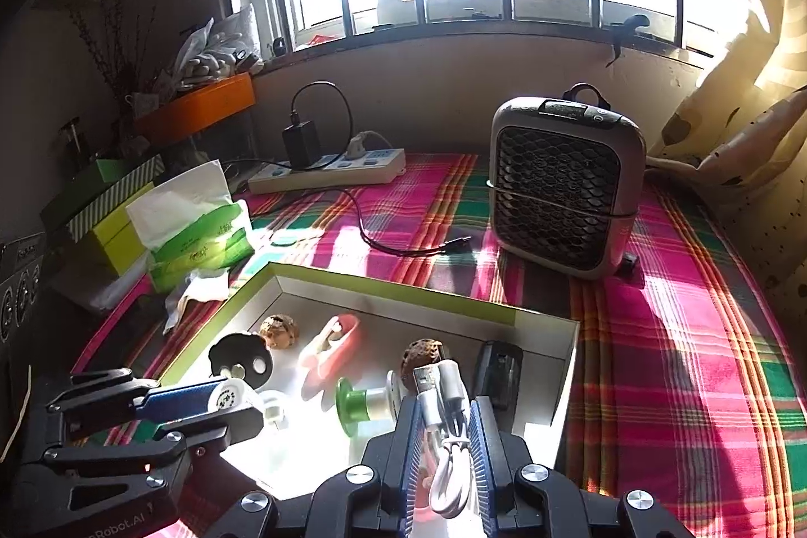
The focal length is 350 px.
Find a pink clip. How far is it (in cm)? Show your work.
Position in the image: (336, 342)
Edge pixels: (310, 371), (357, 318)
Size in the image = sqrt((357 - 310)^2 + (371 - 318)^2) = 71 px
Actual size: about 4.8 cm
Distance from the camera = focal length * actual size / size in the image = 350 * 4.8 / 71 = 23.7 cm
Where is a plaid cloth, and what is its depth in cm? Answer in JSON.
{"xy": [689, 408], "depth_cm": 17.3}
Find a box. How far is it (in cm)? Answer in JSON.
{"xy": [289, 462], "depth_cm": 17.4}
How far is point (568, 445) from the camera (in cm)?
17.1
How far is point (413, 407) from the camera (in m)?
0.110
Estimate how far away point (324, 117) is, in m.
0.545
